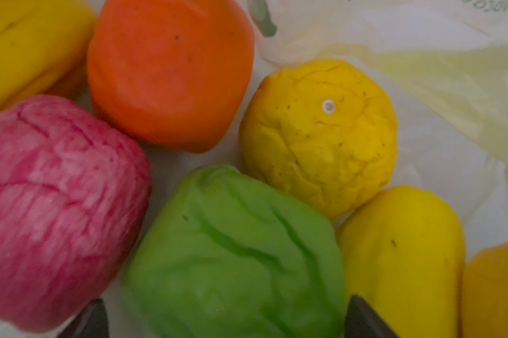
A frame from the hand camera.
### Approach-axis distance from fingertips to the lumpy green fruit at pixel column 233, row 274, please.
0.3 inches

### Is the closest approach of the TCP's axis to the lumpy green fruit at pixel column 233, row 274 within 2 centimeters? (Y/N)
Y

